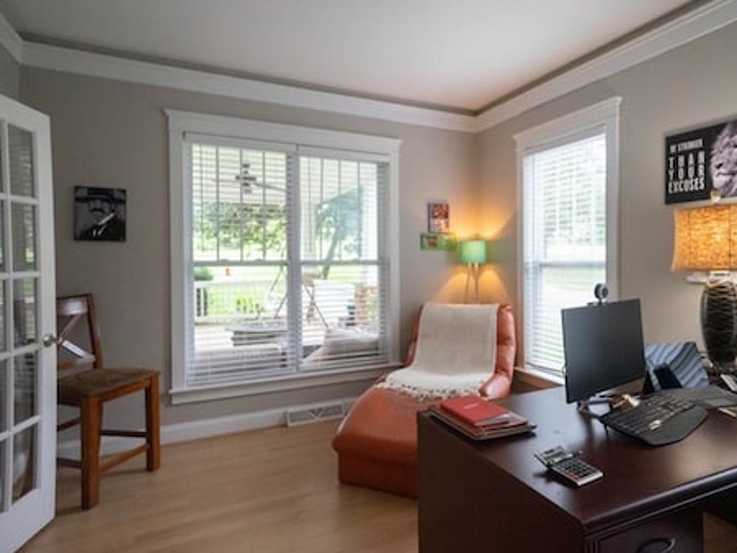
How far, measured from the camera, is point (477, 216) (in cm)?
406

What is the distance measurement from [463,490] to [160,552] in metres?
1.57

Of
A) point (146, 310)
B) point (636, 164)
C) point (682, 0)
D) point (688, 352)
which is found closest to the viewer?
point (688, 352)

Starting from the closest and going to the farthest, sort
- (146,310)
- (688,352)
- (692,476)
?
(692,476)
(688,352)
(146,310)

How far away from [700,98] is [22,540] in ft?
12.9

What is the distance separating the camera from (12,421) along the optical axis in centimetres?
222

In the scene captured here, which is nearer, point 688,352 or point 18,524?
point 688,352

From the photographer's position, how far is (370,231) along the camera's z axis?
377 centimetres

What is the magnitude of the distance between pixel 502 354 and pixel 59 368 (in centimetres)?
279

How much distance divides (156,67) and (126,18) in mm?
519

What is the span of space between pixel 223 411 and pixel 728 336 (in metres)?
3.19

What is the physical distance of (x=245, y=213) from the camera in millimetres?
3417

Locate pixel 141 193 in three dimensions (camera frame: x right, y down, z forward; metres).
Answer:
(-1.52, -0.57, 3.17)

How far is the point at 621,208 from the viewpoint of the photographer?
8.53 ft

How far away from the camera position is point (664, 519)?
0.98 metres

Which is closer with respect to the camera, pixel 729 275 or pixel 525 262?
pixel 729 275

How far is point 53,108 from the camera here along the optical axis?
2968mm

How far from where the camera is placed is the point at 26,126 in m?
2.26

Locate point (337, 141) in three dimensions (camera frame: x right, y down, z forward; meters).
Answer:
(-0.23, -1.10, 3.55)

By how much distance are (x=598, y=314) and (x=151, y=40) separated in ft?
9.94

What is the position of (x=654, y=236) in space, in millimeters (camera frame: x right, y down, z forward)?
(1704, -239, 2416)

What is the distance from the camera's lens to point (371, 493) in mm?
2512
